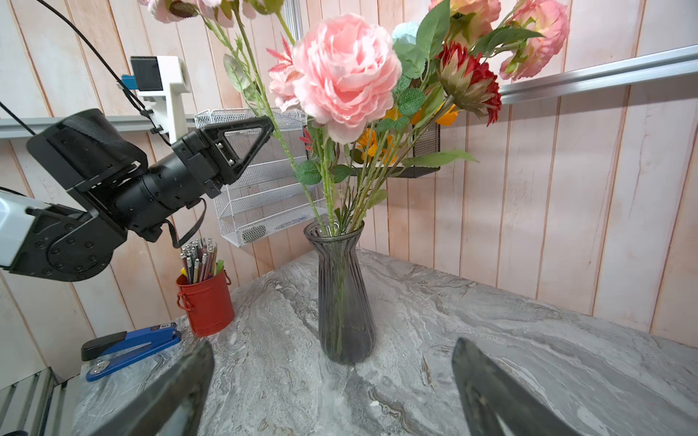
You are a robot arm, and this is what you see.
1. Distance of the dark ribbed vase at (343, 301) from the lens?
Estimated at 0.383 m.
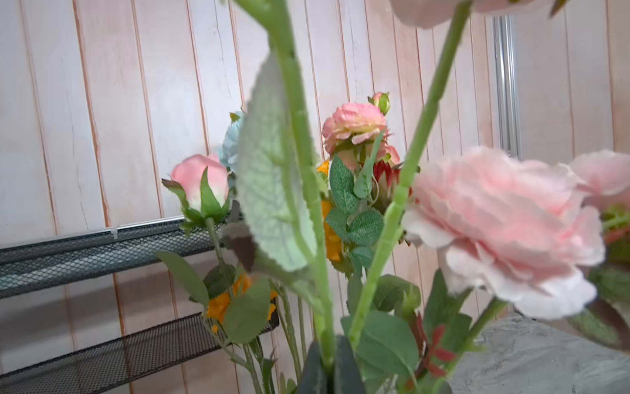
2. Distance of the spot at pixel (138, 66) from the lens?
Estimated at 0.424 m.
